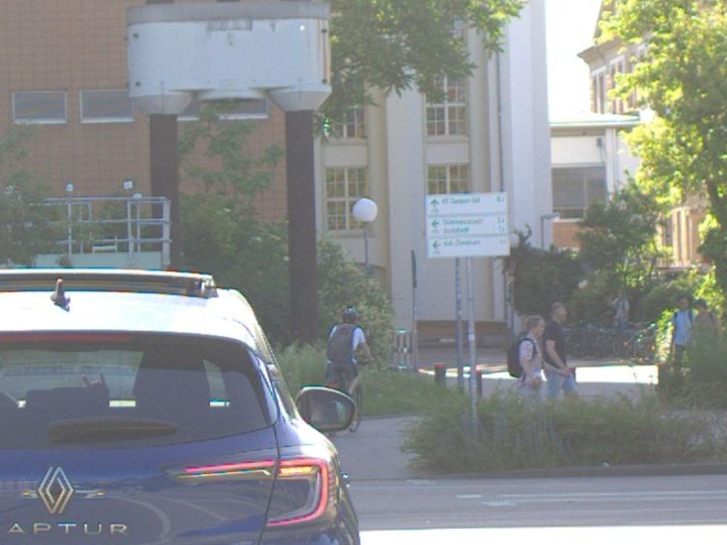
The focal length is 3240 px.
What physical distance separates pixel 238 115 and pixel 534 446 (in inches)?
1115

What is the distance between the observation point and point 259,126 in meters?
65.8

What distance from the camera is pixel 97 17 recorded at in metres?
78.2

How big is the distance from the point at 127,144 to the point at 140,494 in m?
70.0

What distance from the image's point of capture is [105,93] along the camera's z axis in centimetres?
7819

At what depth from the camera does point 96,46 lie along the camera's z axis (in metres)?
78.1

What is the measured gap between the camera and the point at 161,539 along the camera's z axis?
27.7 ft

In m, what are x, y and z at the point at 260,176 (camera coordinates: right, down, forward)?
(-2.08, -1.93, 65.52)

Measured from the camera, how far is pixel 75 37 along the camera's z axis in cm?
7814

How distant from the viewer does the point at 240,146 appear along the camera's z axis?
6712 cm

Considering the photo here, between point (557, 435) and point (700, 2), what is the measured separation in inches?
1614

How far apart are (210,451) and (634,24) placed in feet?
232

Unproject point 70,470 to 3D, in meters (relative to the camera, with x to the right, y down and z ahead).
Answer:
(-0.77, 0.52, 8.49)

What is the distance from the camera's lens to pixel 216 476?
850 centimetres

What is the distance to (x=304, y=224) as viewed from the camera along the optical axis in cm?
6619

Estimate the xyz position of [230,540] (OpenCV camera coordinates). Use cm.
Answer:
(-35, 70, 849)
